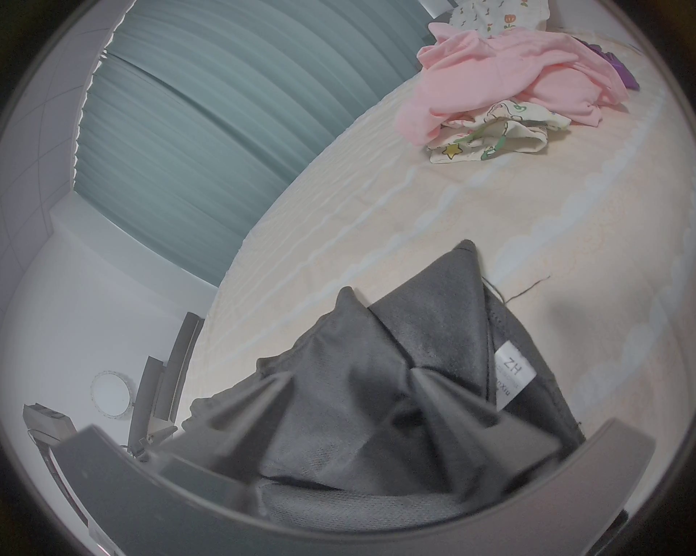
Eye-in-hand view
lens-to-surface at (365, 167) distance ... 30.2 cm
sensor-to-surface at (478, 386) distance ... 6.5 cm
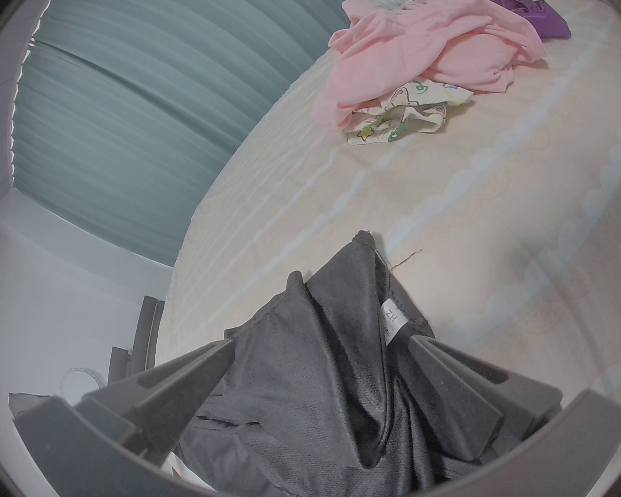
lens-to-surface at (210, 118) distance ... 110.2 cm
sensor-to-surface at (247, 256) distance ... 30.0 cm
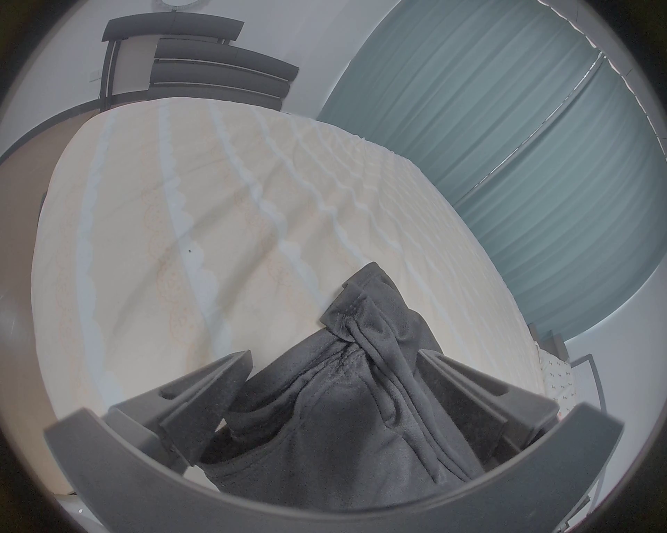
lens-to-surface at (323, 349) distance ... 11.5 cm
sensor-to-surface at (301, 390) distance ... 9.2 cm
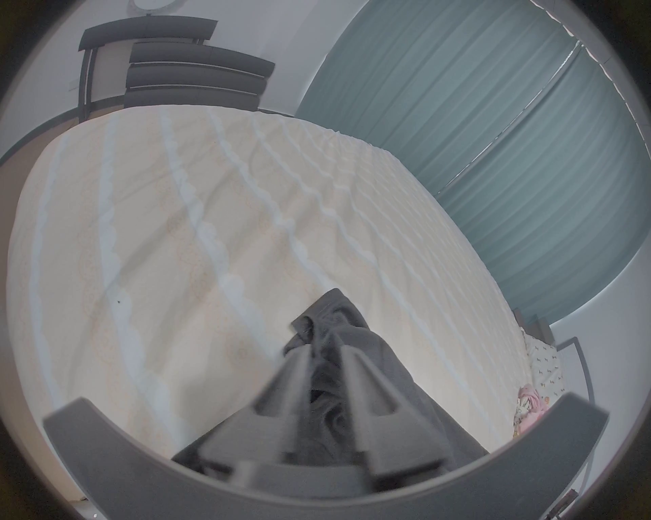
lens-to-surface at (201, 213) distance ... 13.2 cm
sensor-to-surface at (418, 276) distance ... 26.4 cm
